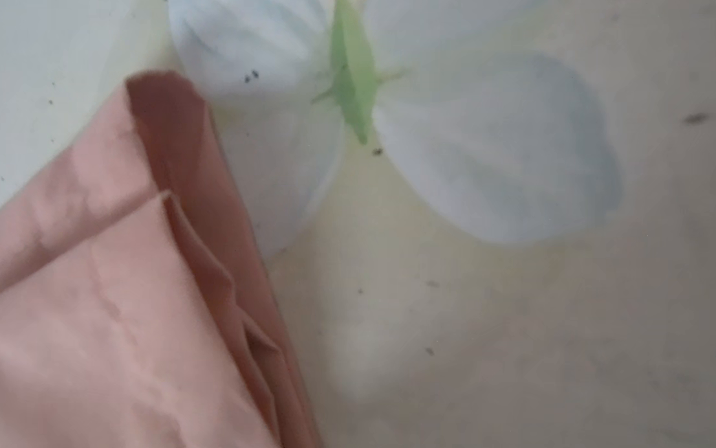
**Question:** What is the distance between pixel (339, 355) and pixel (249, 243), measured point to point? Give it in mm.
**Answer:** 32

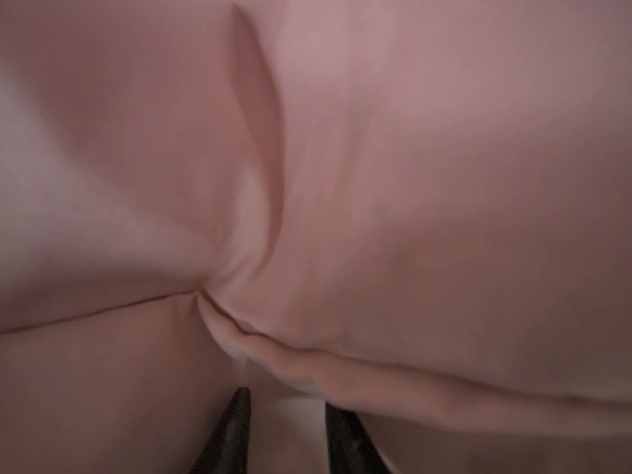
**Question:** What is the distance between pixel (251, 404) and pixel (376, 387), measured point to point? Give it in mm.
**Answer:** 48

